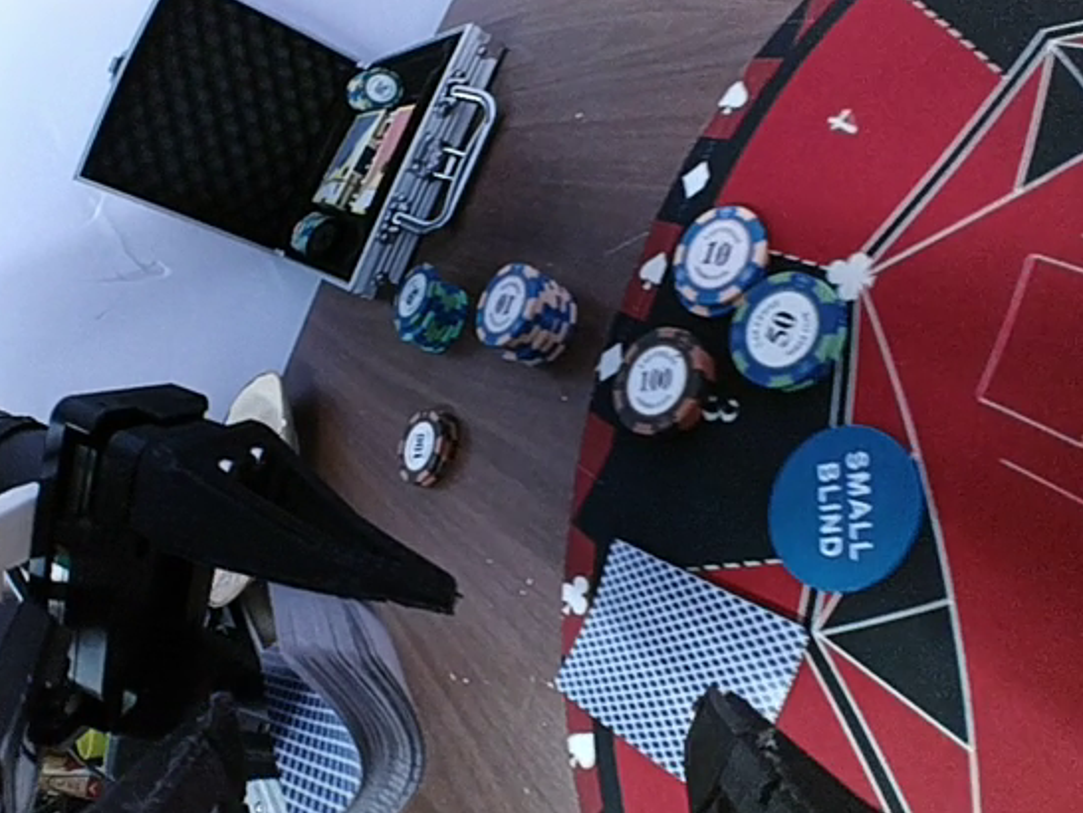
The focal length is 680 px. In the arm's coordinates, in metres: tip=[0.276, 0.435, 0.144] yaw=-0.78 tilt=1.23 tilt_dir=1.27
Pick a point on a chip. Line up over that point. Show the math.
Chip: pixel (663, 379)
Where the gripper would land: (824, 716)
Offset right in the image ≈ -0.028 m
Offset up in the image ≈ 0.122 m
Image right, in the arm's axes = (cos(yaw), sin(yaw)) = (cos(-0.78), sin(-0.78)) = (0.711, -0.703)
Image up, in the arm's axes = (-sin(yaw), cos(yaw)) = (0.703, 0.711)
Move = offset right × image right + offset up × image up = -0.028 × (0.711, -0.703) + 0.122 × (0.703, 0.711) = (0.066, 0.106) m
New position = tip + move = (0.276, 0.435) + (0.066, 0.106) = (0.342, 0.541) m
Length of the move = √(0.066² + 0.106²) = 0.125 m
Lined up before the move (within 0.02 m)? 0.125 ≥ 0.02, so no
